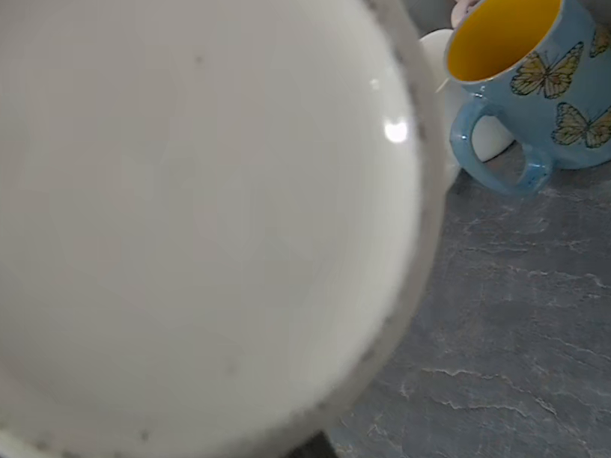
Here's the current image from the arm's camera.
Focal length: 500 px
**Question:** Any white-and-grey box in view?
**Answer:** No

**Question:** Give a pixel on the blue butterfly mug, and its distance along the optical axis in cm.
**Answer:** x=541, y=81, 36.3 centimeters

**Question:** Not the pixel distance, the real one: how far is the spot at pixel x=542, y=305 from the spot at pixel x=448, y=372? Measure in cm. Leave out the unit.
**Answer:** 8.0

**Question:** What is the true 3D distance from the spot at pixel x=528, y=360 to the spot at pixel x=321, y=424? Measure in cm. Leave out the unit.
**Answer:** 36.0

